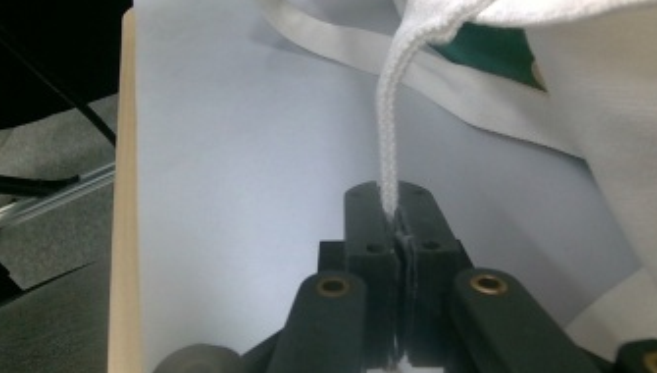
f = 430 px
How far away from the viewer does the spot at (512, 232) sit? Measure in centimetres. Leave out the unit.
15.6
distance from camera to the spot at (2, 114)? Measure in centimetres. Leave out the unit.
130.7
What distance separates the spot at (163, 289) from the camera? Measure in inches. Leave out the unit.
7.2
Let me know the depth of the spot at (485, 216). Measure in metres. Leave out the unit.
0.163
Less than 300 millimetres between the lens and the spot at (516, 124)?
Yes
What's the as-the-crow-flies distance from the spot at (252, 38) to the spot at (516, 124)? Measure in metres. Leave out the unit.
0.191
